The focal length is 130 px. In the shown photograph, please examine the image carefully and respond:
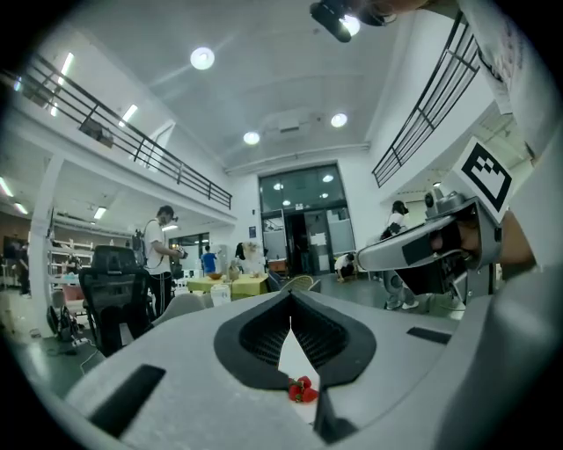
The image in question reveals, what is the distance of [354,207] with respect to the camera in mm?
4975

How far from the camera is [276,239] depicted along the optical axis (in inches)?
218.69

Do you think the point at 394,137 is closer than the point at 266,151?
Yes

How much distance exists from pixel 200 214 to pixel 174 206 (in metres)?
0.959

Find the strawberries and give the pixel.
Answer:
(301, 391)

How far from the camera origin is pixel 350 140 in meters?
4.946

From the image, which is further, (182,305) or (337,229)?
(337,229)

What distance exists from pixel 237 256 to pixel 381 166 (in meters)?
6.601

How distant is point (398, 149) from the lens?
308.5 centimetres

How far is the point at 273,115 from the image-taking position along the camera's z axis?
382.2cm

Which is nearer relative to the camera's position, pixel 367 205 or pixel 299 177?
pixel 367 205

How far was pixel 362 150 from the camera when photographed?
5179 mm

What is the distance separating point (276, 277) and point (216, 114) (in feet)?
17.066

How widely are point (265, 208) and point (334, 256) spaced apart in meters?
3.620

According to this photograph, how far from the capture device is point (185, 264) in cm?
598.2

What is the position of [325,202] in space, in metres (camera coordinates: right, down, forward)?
(1.725, -0.963, 5.507)

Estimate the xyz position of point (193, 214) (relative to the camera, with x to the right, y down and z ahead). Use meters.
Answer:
(-3.065, -0.339, 3.897)

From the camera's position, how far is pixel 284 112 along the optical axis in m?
3.713
